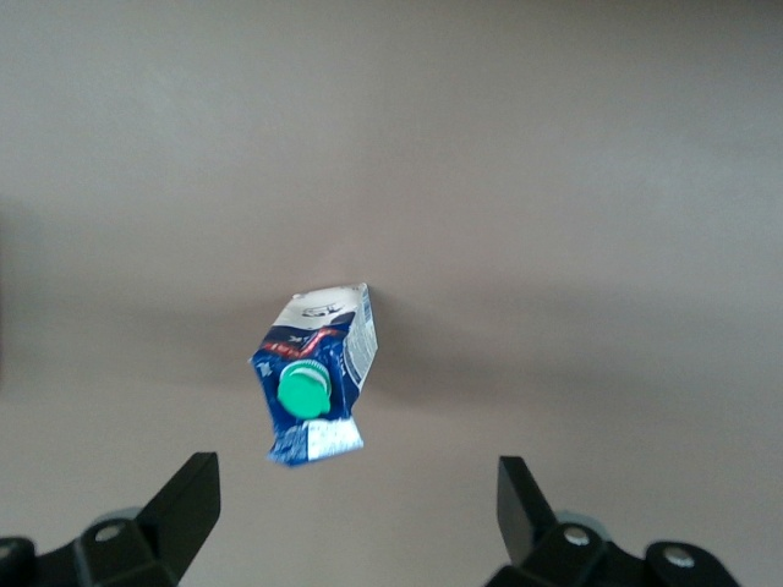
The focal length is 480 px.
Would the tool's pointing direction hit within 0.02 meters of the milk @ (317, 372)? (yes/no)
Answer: No.
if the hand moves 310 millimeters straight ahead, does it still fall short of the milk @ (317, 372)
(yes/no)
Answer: No.
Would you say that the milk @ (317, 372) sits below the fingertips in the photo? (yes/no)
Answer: No.
